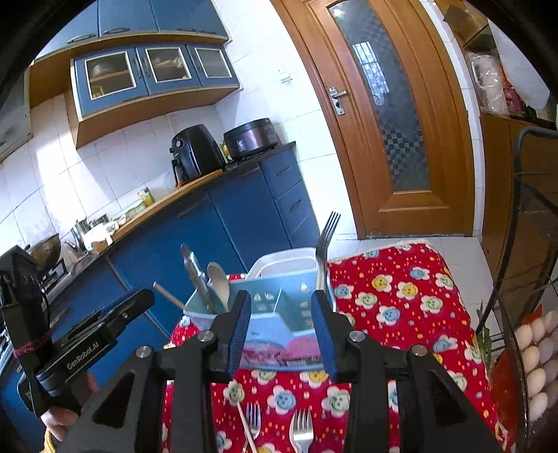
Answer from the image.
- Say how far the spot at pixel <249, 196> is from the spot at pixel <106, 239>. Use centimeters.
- It comes to 69.3 centimeters.
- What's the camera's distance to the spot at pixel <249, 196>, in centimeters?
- 101.5 centimeters.
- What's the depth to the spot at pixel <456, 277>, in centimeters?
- I'd say 85.0 centimeters.
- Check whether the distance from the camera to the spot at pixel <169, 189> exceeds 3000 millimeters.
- No
